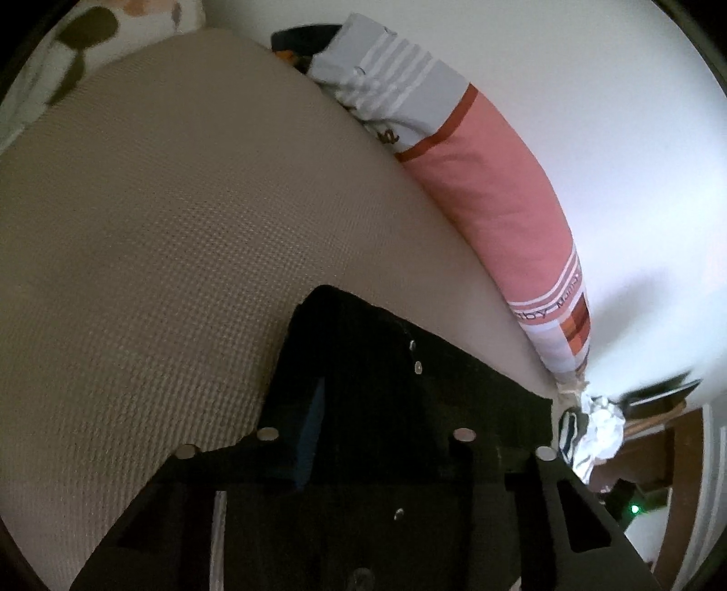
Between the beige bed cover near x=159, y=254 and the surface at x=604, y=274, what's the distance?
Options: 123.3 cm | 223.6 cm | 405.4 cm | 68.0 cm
68.0 cm
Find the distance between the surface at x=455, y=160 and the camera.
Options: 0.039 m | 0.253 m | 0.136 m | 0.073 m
0.253 m
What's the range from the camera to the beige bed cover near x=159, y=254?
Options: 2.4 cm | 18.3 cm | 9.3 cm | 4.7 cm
9.3 cm
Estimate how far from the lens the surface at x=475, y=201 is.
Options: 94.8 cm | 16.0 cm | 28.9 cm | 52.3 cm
28.9 cm
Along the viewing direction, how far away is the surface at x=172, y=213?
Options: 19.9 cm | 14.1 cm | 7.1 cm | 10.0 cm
10.0 cm
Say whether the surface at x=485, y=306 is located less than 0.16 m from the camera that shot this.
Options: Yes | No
No
